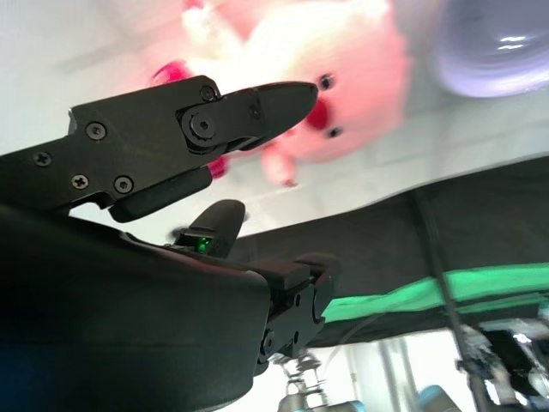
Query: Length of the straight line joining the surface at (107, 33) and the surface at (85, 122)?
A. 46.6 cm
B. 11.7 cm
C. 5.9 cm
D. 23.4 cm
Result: D.
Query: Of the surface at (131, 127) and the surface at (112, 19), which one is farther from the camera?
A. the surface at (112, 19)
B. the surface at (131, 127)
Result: A.
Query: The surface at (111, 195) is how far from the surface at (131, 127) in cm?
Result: 1.5 cm
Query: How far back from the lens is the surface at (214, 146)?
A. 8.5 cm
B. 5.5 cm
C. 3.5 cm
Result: A.
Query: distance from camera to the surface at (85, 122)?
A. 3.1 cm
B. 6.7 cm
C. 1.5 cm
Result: B.
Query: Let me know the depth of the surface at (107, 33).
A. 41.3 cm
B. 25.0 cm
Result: B.
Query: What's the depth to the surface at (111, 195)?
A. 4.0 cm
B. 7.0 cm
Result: B.
